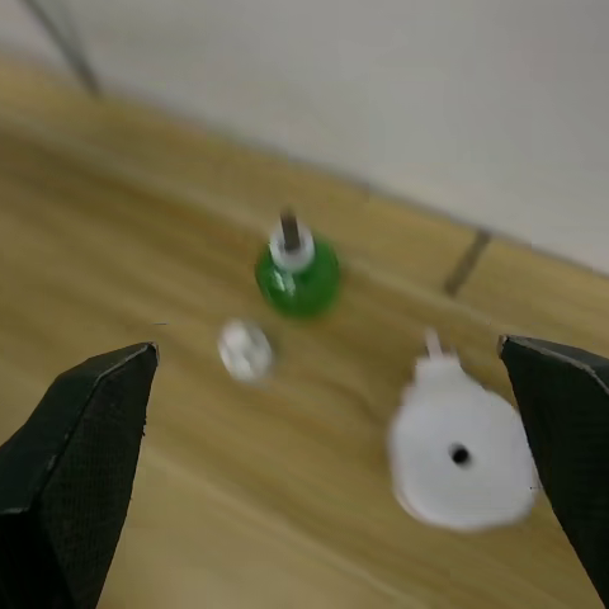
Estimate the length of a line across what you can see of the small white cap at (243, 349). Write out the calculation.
Actual size ≈ 2.6 cm
Edges: (223, 363), (265, 336)
Size in pixels = √((265 - 223)² + (363 - 336)²) = 50 px
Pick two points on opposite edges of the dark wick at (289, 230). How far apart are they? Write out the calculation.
Actual size ≈ 1.9 cm
Edges: (287, 210), (293, 252)
Size in pixels = √((293 - 287)² + (252 - 210)²) = 42 px
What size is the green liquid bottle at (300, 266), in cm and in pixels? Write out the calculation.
Actual size ≈ 3.9 cm
Edges: (271, 303), (321, 242)
Size in pixels = √((321 - 271)² + (303 - 242)²) = 79 px
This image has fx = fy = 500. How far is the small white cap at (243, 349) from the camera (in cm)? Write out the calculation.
Distance = focal length × actual size / size in pixels = 500 × 2.6 / 50 = 26.0 cm
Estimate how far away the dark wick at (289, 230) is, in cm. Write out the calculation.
Distance = focal length × actual size / size in pixels = 500 × 1.9 / 42 = 22.6 cm
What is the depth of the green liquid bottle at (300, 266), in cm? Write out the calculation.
Distance = focal length × actual size / size in pixels = 500 × 3.9 / 79 = 24.7 cm
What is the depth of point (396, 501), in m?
0.241
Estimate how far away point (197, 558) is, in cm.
23.6
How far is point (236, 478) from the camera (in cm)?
24.9
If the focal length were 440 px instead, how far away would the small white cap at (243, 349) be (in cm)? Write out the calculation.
Distance = focal length × actual size / size in pixels = 440 × 2.6 / 50 = 22.9 cm
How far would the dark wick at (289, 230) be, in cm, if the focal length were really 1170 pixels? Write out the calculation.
Distance = focal length × actual size / size in pixels = 1170 × 1.9 / 42 = 52.9 cm
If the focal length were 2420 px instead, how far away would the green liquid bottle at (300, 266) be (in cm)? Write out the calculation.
Distance = focal length × actual size / size in pixels = 2420 × 3.9 / 79 = 119.5 cm
